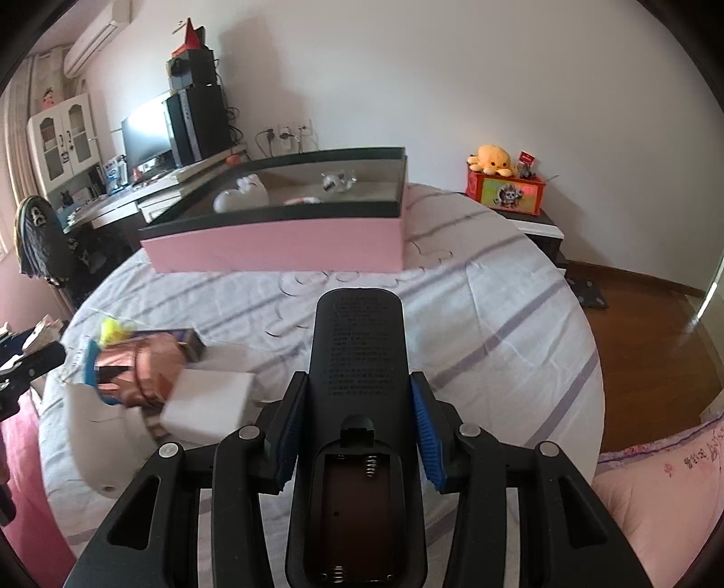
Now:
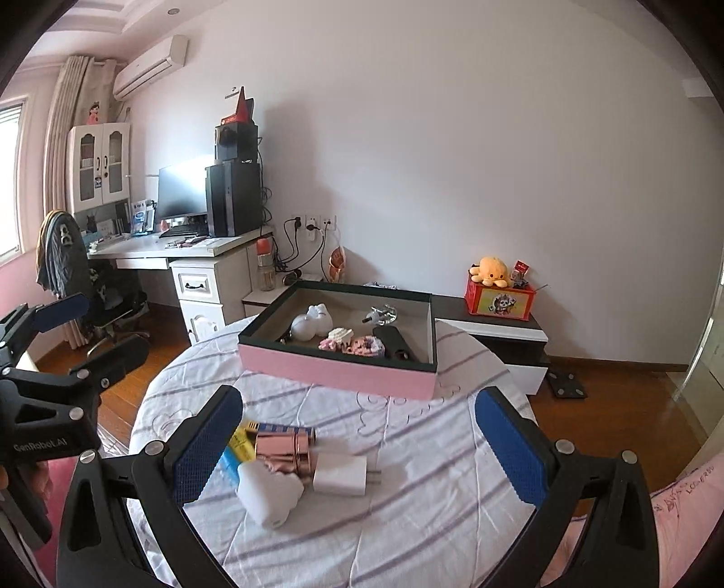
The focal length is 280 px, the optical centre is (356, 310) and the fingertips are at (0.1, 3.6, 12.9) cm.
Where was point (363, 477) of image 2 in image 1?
[235, 412]
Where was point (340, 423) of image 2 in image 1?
[245, 318]
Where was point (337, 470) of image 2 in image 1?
[200, 400]
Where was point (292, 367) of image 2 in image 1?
[204, 250]
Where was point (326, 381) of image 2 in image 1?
[247, 263]
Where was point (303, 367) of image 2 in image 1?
[218, 247]
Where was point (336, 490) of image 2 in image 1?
[191, 436]
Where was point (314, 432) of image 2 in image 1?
[198, 336]
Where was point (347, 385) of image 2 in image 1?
[275, 263]
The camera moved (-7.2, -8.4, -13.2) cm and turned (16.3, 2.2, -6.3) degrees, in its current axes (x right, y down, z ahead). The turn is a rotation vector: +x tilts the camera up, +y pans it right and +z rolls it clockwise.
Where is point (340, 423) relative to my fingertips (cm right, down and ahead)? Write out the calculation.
Match in image 1: (245, 318)
Lens distortion: small
Corrected for the turn = (245, 318) rotated by (-16.3, -2.2, 6.3) degrees = (222, 387)
Parallax in x = 222 − 340 = -118 px
Pixels from centre = 222 − 356 = -134 px
Depth = (focal length × move right − pixels from centre × move ahead) / parallax = (280 × (-7.2) − (-134) × (-13.2)) / (-118) = (-2016 − 1768.8) / (-118) = -3784.8 / (-118) = 32.1 cm
Right of the camera ≈ -1.9 cm
Down from the camera ≈ 13.8 cm
Offset = (right, down, depth) − fingertips = (-1.9, 13.8, 32.1) − (0.1, 3.6, 12.9) = (-2.0, 10.2, 19.2) cm
Between the fingers? no
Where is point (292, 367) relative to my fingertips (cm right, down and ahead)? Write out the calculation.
Match in image 1: (204, 250)
Lens distortion: too large to triangulate
Depth by eye ≈ 36.9 cm
Right of the camera ≈ -8.7 cm
Down from the camera ≈ 7.8 cm
Offset = (right, down, depth) − fingertips = (-8.7, 7.8, 36.9) − (0.1, 3.6, 12.9) = (-8.8, 4.2, 24.0) cm
Between the fingers? no
